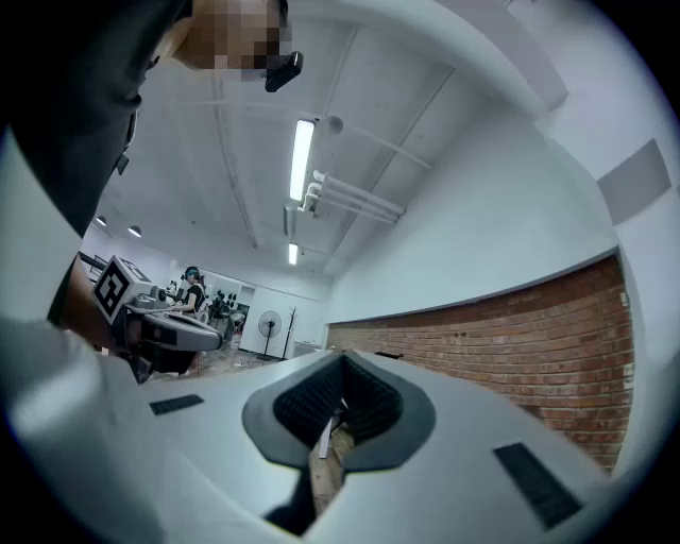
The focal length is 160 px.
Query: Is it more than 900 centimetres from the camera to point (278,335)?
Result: No
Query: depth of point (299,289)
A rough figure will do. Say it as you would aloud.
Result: Four hundred ninety-seven centimetres
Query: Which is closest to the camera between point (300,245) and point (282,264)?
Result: Point (300,245)
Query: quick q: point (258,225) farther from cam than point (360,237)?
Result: Yes
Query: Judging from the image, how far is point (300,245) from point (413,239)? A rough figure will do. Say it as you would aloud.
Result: Two hundred ninety-four centimetres
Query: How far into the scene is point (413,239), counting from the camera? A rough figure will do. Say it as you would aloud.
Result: One hundred sixty-seven centimetres
